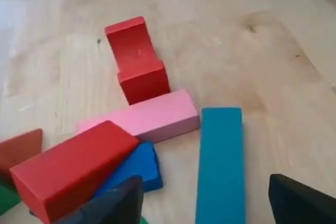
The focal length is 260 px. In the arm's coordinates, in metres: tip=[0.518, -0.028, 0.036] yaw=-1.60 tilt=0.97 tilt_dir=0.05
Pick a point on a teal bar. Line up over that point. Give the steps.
Teal bar: at (220, 170)
Where the gripper would land: (209, 211)
Error right in the image ≈ 0.007 m
Error up in the image ≈ 0.022 m
Image right, in the arm's axes = (cos(yaw), sin(yaw)) = (cos(-1.60), sin(-1.60)) = (-0.029, -1.000)
Image up, in the arm's axes = (-sin(yaw), cos(yaw)) = (1.000, -0.029)
Move = error right · image right + error up · image up = 0.007 · (-0.029, -1.000) + 0.022 · (1.000, -0.029) = (0.022, -0.008) m
Target = tip + move = (0.518, -0.028) + (0.022, -0.008) = (0.540, -0.036) m
Length of the move = √(0.022² + (-0.008)²) = 0.023 m
Lined up before the move (within 0.02 m)? 0.023 ≥ 0.02, so no
